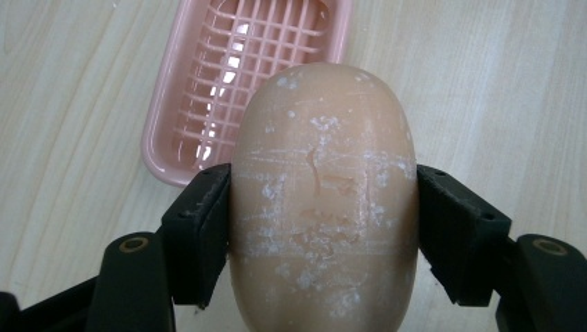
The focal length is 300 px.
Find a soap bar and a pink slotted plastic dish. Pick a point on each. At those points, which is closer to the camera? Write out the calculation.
Soap bar: pixel (323, 245), depth ~ 7.2 cm
Pink slotted plastic dish: pixel (238, 39), depth ~ 16.6 cm
Compare the depths: 7.2 < 16.6
Answer: soap bar
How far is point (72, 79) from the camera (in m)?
0.18
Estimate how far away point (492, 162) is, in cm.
16.9
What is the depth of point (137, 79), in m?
0.18
